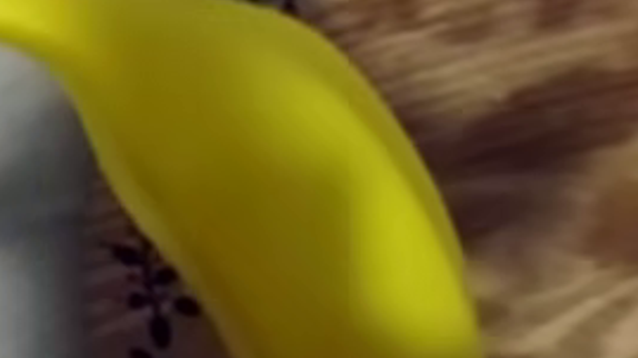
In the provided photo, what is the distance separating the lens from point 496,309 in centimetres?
24.5

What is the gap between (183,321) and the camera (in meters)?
0.234

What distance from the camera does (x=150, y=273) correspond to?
23.1 centimetres

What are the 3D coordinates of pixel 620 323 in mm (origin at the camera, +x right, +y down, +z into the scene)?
(84, 40, 247)

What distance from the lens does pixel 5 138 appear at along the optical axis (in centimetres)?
23.3

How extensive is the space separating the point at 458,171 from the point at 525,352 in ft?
0.177

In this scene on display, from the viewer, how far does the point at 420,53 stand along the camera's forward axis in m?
0.235

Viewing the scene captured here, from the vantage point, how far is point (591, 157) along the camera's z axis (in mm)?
241

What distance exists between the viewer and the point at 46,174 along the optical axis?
235 mm

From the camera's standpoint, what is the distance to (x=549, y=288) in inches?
9.65

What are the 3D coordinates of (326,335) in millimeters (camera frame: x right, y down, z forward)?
(1, 18, 108)

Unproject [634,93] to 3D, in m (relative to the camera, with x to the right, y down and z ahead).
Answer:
(0.085, -0.024, 0.240)

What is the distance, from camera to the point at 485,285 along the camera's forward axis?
0.801 ft
